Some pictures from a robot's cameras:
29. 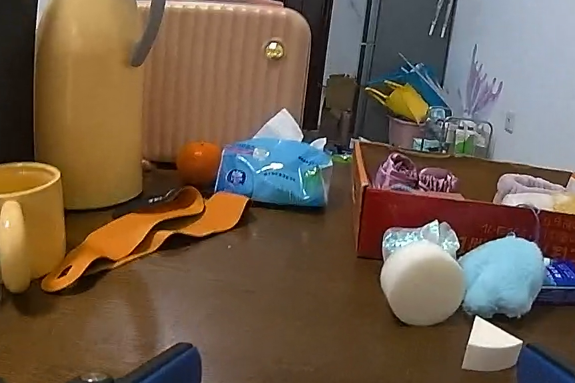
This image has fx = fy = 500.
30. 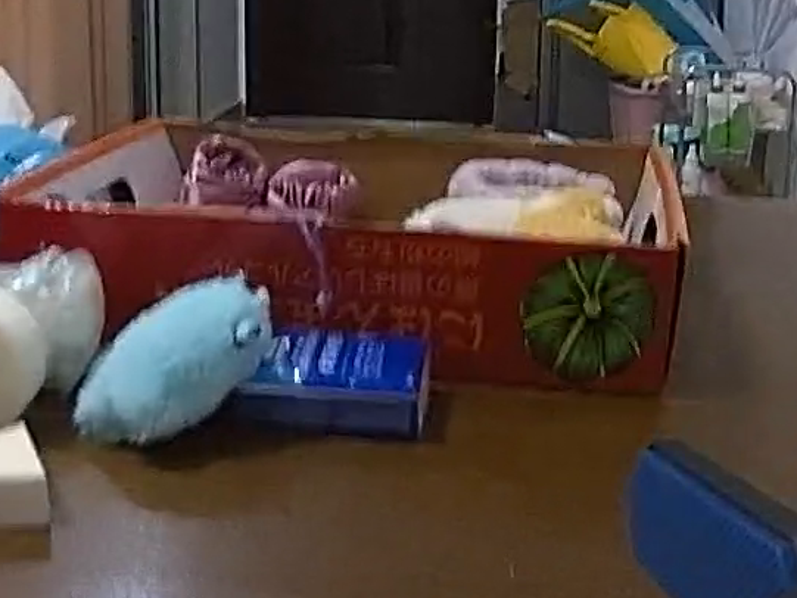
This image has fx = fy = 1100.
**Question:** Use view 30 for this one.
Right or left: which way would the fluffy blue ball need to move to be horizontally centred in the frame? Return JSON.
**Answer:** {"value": "right"}

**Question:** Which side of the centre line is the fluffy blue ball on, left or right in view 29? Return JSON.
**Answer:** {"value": "right"}

